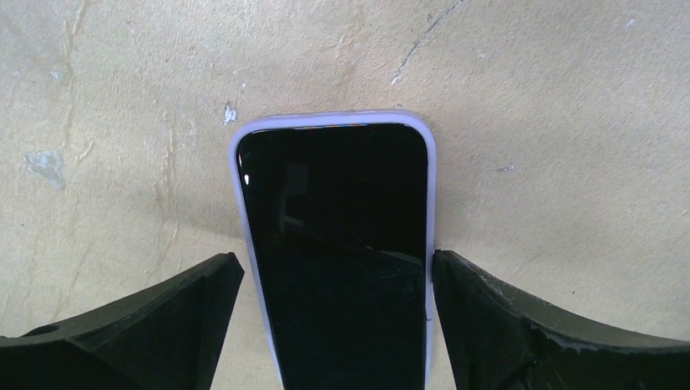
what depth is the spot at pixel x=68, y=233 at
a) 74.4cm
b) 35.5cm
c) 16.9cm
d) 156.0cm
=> c
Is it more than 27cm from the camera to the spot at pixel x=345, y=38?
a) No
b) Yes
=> a
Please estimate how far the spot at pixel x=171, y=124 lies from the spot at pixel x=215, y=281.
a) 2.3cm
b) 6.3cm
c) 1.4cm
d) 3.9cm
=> b
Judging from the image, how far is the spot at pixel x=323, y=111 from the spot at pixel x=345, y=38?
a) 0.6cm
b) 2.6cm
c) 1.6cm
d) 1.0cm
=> b
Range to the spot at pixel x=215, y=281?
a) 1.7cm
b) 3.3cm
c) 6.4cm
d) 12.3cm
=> d
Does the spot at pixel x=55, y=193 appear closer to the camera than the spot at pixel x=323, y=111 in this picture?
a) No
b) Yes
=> a
